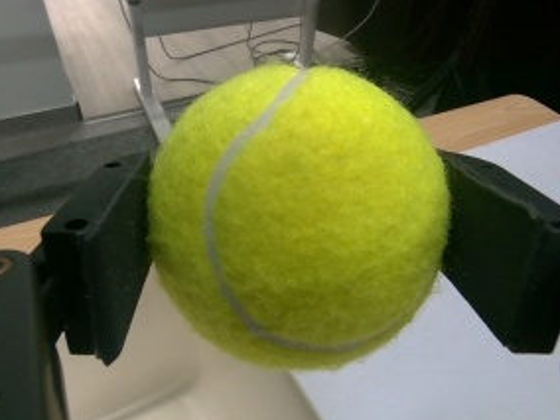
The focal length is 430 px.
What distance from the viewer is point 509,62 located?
145.7 centimetres

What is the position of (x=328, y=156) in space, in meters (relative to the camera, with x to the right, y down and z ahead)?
(0.009, -0.010, 0.085)

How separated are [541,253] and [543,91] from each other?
5.179 ft

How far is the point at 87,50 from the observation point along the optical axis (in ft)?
7.062

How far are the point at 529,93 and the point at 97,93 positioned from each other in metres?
1.673

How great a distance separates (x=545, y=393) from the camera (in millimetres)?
308

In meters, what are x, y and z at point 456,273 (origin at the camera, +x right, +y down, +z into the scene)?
(0.042, 0.015, 0.104)

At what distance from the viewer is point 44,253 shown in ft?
0.248

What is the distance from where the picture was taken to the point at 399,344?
1.066ft

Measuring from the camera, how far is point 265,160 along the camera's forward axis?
0.277ft

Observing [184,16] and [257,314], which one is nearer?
[257,314]

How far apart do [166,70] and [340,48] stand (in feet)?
2.989

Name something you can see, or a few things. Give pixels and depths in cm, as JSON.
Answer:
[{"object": "bin", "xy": [194, 405], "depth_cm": 27.8}, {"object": "ball", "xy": [296, 213], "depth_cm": 8.4}]

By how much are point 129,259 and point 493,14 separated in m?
1.659

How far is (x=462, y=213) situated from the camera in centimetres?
10.1

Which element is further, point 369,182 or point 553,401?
point 553,401

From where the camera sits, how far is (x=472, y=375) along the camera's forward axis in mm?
312

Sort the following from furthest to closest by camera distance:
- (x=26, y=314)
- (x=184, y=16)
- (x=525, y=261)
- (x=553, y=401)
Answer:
(x=184, y=16), (x=553, y=401), (x=525, y=261), (x=26, y=314)
